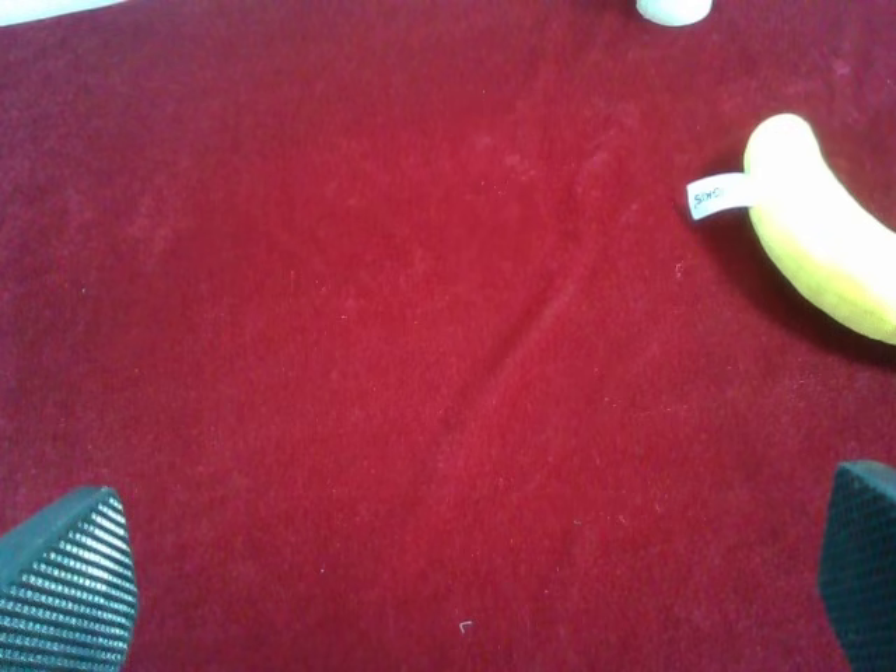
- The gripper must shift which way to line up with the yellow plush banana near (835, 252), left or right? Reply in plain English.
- To bring the tool in line with the yellow plush banana near (835, 252), nudge it right.
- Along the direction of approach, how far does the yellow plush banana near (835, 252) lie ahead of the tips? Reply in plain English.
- To be level with the yellow plush banana near (835, 252), the gripper must still advance 30.1 centimetres.
